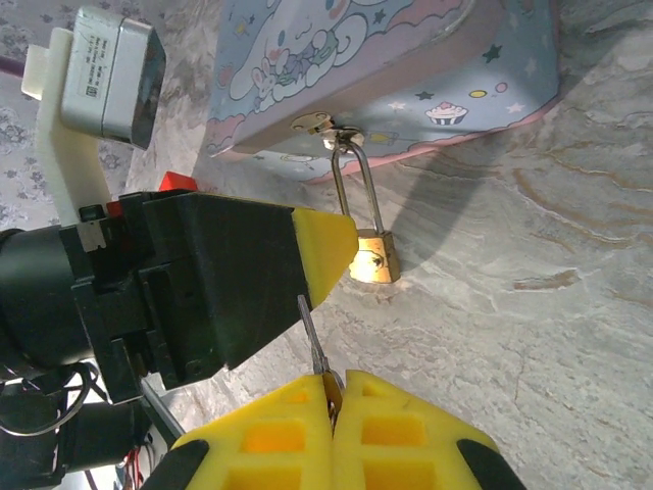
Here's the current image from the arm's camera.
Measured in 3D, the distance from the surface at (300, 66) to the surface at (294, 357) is 6.9 inches.
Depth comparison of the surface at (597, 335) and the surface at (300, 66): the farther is the surface at (300, 66).
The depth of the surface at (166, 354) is 4.4 inches.
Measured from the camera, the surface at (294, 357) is 10.2 inches away.
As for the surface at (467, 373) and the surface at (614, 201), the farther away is the surface at (467, 373).
